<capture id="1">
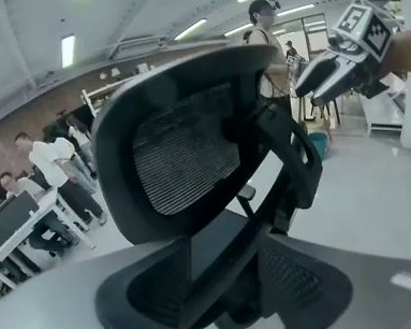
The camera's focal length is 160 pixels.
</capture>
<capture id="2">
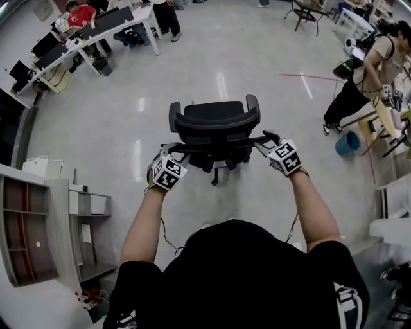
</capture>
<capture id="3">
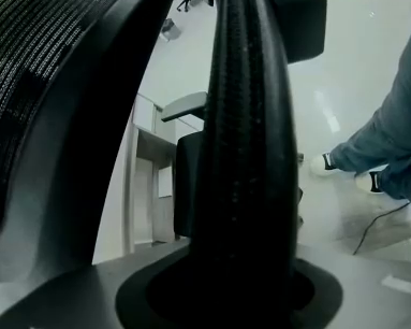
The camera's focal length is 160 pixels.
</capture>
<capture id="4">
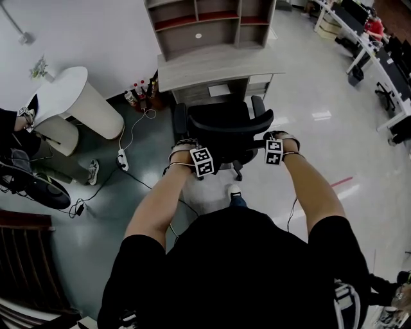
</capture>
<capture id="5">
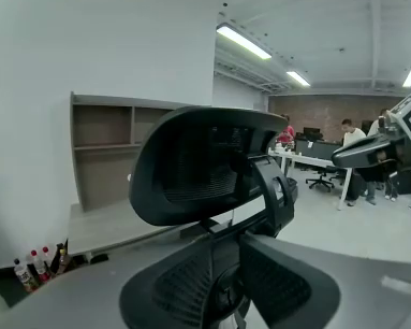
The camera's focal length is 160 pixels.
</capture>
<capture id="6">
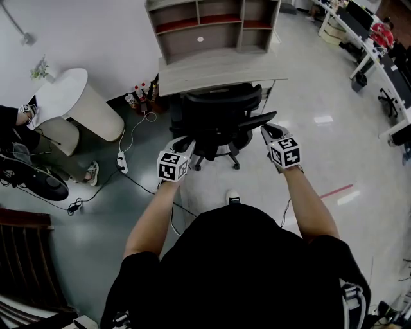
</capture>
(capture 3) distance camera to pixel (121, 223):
2.0 feet.
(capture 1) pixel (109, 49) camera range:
11.5 feet.
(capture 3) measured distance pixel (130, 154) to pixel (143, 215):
1.5 feet.
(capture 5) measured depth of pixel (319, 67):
10.5 feet.
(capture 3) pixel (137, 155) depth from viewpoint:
3.5 feet.
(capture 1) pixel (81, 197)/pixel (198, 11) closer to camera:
Pixel (81, 197).
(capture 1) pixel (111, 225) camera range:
6.8 feet.
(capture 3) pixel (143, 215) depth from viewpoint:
3.2 feet.
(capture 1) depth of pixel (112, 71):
12.5 feet.
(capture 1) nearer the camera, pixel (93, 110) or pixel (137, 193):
Pixel (137, 193).
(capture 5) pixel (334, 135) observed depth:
13.8 feet.
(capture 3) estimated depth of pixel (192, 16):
7.3 feet.
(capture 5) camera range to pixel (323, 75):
11.9 feet.
